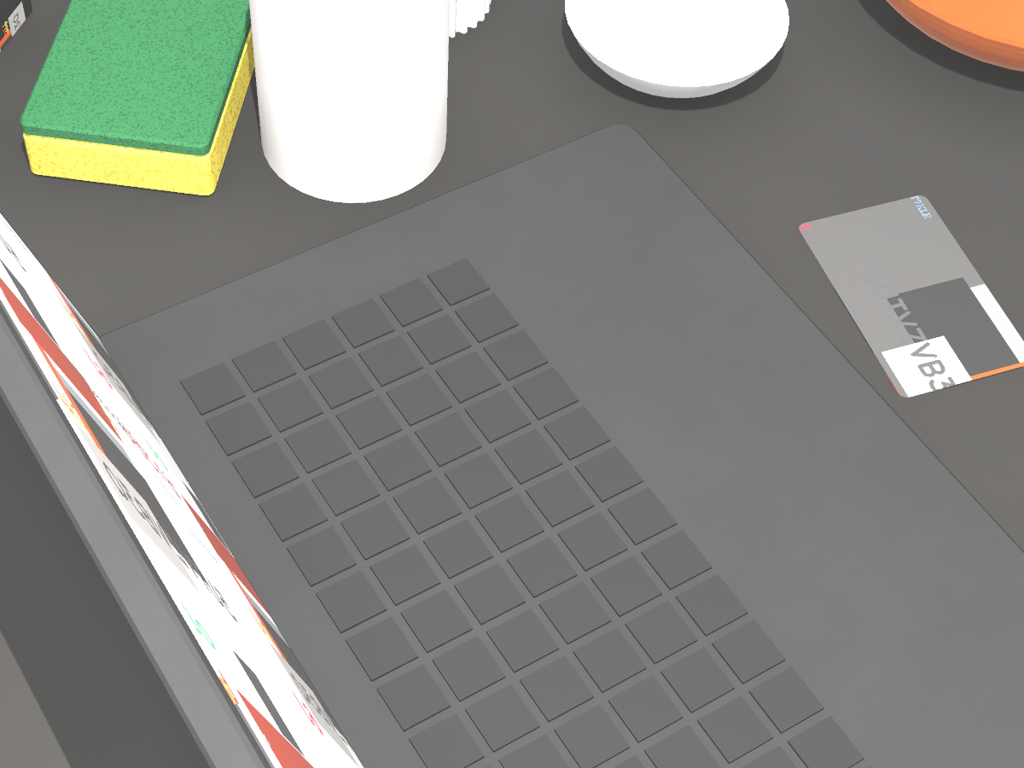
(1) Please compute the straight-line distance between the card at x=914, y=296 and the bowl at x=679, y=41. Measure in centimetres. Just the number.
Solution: 15.2
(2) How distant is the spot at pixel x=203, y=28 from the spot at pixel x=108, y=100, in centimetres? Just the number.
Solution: 5.1
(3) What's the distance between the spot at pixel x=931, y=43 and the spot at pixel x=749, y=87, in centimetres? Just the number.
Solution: 8.3
